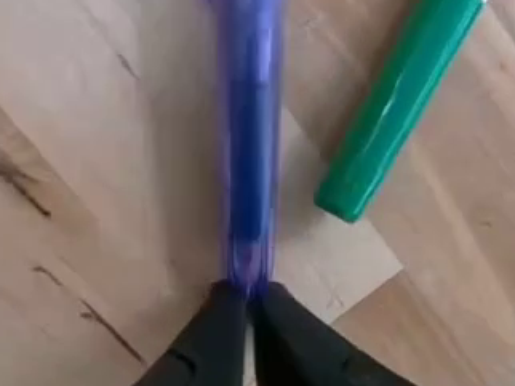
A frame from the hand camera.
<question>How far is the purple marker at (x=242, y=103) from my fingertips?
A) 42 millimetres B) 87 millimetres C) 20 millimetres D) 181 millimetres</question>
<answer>A)</answer>
